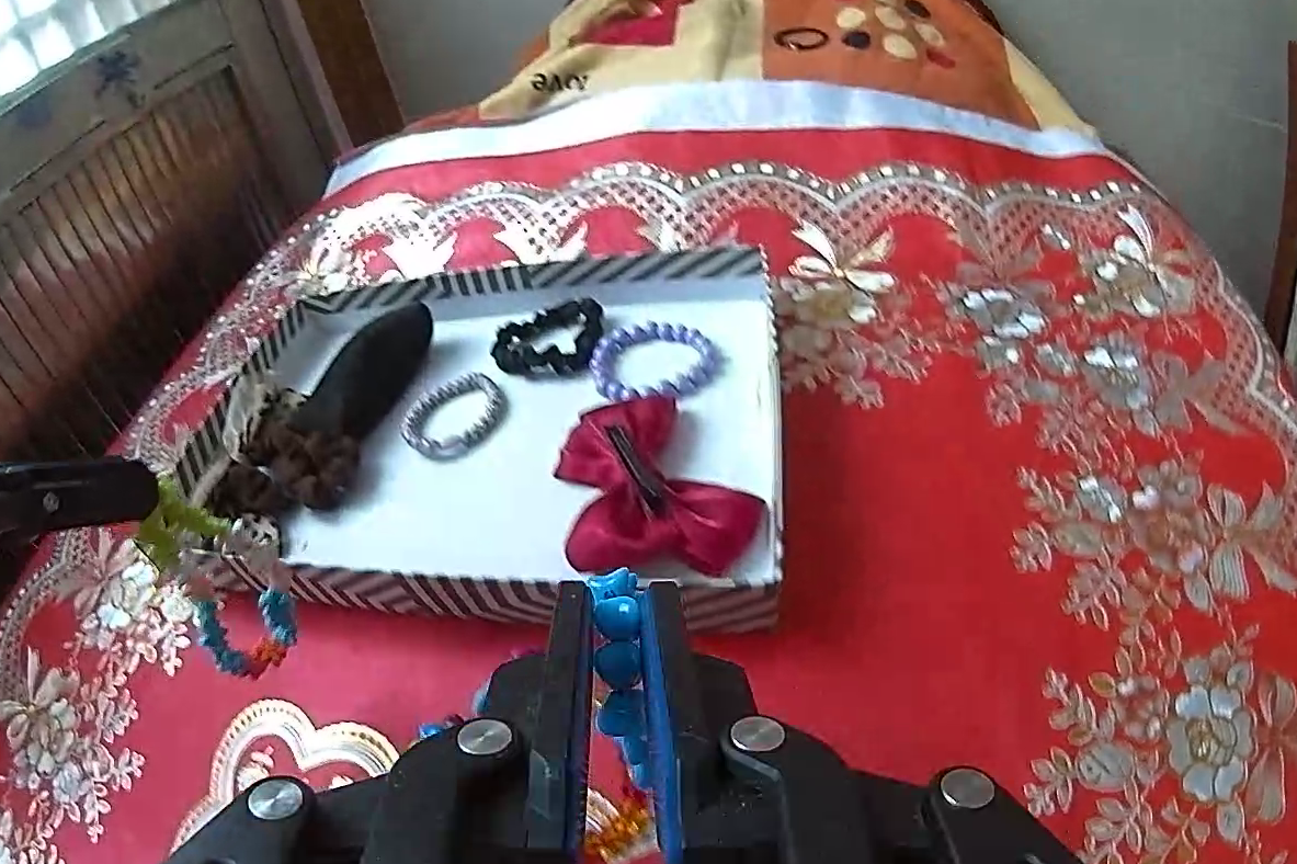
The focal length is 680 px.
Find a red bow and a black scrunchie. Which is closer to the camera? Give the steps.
Red bow: at (640, 518), depth: about 27.4 cm
Black scrunchie: at (513, 350), depth: about 38.1 cm
Comparison: 27.4 < 38.1
Answer: red bow
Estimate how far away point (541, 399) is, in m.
0.365
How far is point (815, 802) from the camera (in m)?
0.065
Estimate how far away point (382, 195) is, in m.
0.557
